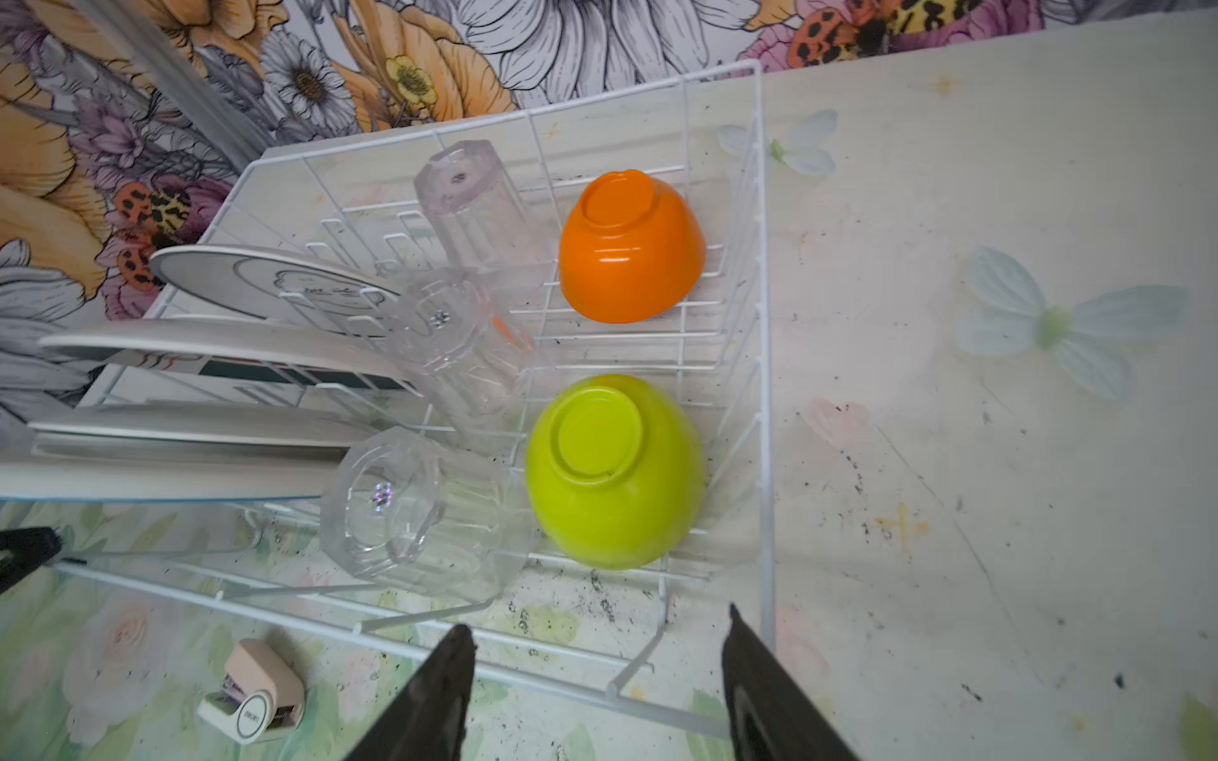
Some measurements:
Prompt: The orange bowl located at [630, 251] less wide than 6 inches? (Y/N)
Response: Y

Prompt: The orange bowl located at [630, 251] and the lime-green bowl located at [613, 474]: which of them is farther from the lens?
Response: orange bowl

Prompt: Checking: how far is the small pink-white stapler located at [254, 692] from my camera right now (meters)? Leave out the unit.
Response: 0.273

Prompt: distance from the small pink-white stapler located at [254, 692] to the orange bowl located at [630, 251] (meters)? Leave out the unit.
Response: 0.361

